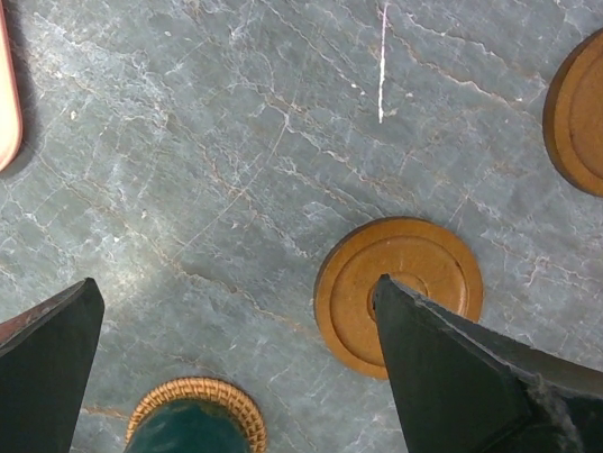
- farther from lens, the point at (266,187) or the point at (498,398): point at (266,187)
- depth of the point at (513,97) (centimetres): 32
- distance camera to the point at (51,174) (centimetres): 28
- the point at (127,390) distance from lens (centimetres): 32
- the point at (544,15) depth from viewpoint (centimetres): 31
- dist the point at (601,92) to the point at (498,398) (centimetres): 30
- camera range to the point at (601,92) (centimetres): 32
